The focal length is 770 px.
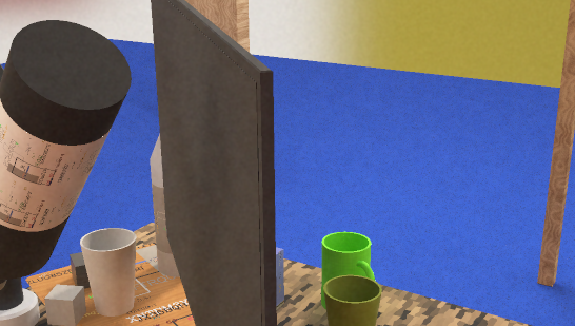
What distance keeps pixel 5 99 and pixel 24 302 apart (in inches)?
23.60

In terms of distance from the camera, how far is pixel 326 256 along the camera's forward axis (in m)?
1.082

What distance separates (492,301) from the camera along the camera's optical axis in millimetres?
2541

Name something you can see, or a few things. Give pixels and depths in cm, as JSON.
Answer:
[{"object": "bottle", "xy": [39, 147], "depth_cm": 54.9}, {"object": "cube", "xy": [65, 305], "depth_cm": 105.7}, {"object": "cup", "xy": [352, 315], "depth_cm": 96.4}]

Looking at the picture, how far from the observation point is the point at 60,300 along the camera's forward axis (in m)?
1.055

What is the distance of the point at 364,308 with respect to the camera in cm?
96.1

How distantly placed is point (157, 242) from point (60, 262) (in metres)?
1.751

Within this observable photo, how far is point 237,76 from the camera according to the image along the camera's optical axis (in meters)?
0.518

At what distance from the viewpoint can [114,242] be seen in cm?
112.2

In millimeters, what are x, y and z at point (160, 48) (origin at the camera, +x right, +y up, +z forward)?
(-159, 144, 956)

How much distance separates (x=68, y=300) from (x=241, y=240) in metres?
0.578

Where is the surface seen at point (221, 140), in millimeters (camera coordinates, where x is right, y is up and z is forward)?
(-52, 17, 601)

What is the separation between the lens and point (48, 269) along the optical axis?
2762 millimetres

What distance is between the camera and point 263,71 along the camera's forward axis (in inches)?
17.97

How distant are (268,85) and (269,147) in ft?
0.126
